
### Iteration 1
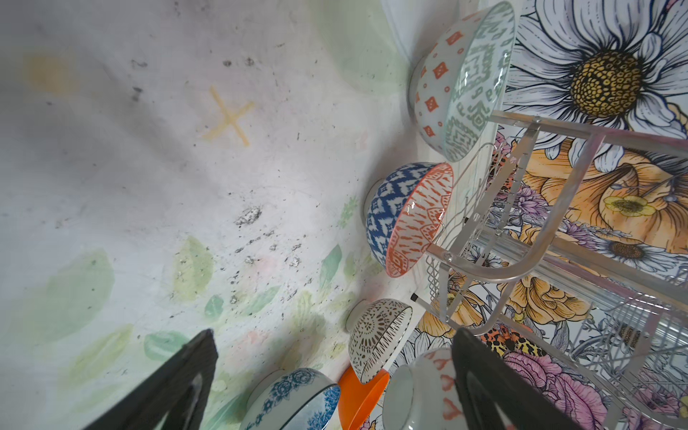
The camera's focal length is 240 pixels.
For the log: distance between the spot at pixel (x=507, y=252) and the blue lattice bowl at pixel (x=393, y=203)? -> Somewhere around 812 mm.
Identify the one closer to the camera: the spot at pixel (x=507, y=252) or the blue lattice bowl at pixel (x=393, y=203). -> The blue lattice bowl at pixel (x=393, y=203).
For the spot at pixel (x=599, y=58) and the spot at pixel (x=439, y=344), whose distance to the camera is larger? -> The spot at pixel (x=439, y=344), by depth.

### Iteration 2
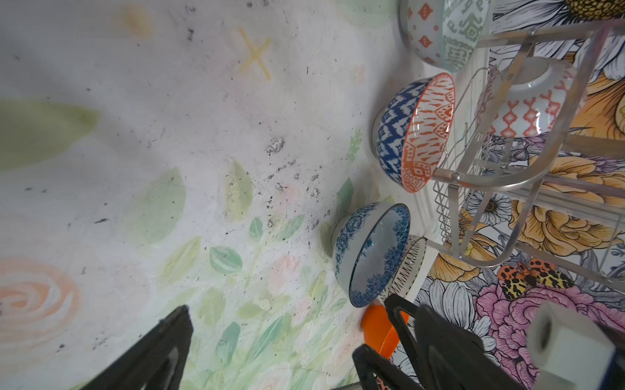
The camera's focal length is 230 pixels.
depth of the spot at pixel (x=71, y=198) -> About 107 mm from the camera.
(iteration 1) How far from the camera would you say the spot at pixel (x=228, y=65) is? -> The camera is 120 mm from the spot at pixel (x=228, y=65).
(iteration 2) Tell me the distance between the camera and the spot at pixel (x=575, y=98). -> Around 250 mm.
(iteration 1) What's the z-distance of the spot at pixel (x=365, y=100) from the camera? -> Its depth is about 198 mm.
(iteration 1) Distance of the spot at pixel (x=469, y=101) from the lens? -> That's 260 mm.
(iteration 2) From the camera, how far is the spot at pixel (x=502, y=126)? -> That's 330 mm.
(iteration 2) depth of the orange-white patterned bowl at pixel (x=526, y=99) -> I'd estimate 302 mm.
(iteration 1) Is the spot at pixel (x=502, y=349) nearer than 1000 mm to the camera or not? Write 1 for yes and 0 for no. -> 1
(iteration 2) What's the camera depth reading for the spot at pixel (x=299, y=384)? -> Close to 349 mm.
